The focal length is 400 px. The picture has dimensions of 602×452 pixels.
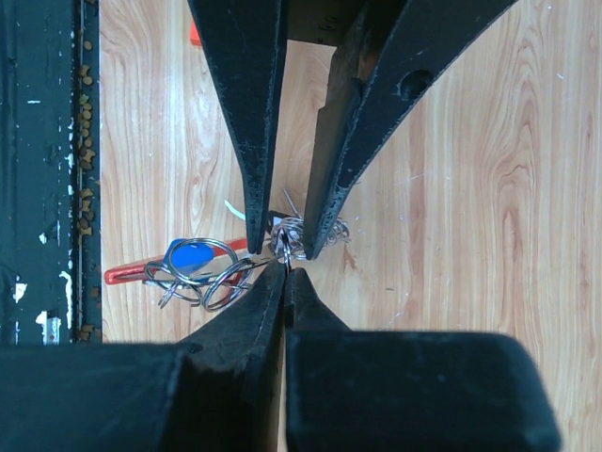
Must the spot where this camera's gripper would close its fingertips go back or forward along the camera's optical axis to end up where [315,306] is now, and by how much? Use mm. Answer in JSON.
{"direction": "back", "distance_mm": 48}

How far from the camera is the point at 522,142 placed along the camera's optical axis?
14.72 inches

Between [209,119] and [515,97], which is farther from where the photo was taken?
[515,97]

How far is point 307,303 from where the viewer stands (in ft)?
0.34

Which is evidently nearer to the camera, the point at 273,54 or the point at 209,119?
the point at 273,54

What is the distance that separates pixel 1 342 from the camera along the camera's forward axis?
1.014 ft

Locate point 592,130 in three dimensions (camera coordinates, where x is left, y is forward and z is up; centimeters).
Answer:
(-28.2, 38.5, 9.3)

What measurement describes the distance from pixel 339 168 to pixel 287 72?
0.812 feet

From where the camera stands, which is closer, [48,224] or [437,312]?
[48,224]

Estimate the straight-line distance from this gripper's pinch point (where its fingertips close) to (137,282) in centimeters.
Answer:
21.9

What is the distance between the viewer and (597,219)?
1.280 ft

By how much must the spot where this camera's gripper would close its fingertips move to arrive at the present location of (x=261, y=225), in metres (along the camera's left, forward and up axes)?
(0.008, -0.015, 0.017)

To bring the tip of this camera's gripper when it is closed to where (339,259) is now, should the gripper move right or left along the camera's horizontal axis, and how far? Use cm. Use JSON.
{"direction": "right", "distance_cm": 3.8}

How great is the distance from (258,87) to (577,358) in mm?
441

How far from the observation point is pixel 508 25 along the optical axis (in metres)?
0.37

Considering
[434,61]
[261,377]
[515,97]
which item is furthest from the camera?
[515,97]

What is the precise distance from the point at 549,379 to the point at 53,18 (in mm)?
538

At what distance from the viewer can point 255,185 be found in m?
0.12

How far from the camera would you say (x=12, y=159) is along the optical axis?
306 millimetres

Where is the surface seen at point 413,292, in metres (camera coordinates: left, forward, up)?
(-0.101, 0.363, -0.060)

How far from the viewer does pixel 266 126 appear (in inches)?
4.15

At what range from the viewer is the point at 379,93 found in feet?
0.32

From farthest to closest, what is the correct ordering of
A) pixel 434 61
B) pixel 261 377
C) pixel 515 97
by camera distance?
pixel 515 97
pixel 434 61
pixel 261 377

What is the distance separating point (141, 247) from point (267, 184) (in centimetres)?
23.6

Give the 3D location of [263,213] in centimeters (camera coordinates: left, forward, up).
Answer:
(1.2, 13.1, 0.4)

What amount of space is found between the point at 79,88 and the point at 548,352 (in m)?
0.48

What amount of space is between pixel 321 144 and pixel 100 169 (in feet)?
0.83
